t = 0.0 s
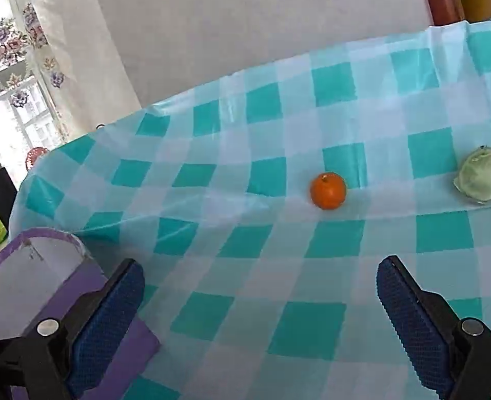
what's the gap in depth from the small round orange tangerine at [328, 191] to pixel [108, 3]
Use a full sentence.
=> In this image, pixel [108, 3] is behind the small round orange tangerine at [328, 191] by roughly 37.7 centimetres.
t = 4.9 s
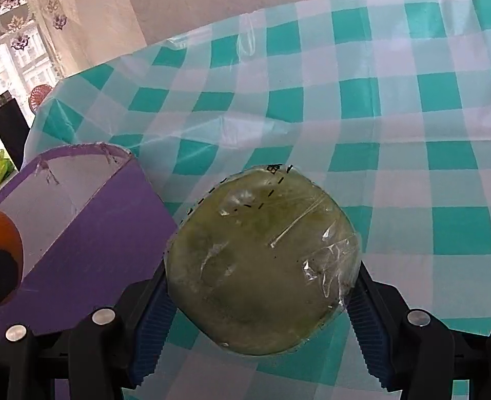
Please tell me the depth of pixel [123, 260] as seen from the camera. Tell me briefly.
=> The distance between the lens and pixel [123, 260] is 24.0 centimetres.
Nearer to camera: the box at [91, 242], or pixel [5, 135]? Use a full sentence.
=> Of the two, the box at [91, 242] and pixel [5, 135], the one nearest the camera is the box at [91, 242].
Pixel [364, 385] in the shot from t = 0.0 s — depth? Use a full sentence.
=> The camera's distance to pixel [364, 385] in the shot from t = 0.0 s comes out to 18.3 centimetres.
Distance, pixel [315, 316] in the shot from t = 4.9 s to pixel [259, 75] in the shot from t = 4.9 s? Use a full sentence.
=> Pixel [315, 316] in the shot from t = 4.9 s and pixel [259, 75] in the shot from t = 4.9 s are 45.3 centimetres apart.
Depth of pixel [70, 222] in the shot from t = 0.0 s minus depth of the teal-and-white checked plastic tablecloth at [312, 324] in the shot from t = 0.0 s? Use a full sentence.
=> How much farther pixel [70, 222] in the shot from t = 0.0 s is than the teal-and-white checked plastic tablecloth at [312, 324] in the shot from t = 0.0 s from the camera: 17.6 centimetres.
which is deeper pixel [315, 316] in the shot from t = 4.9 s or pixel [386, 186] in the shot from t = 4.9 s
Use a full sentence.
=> Comparing pixel [386, 186] in the shot from t = 4.9 s and pixel [315, 316] in the shot from t = 4.9 s, the more distant object is pixel [386, 186] in the shot from t = 4.9 s.
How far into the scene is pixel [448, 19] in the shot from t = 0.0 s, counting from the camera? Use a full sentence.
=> The camera sees pixel [448, 19] in the shot from t = 0.0 s at a depth of 52.1 centimetres.
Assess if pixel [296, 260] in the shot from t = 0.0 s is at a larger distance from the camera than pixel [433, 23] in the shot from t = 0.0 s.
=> No.
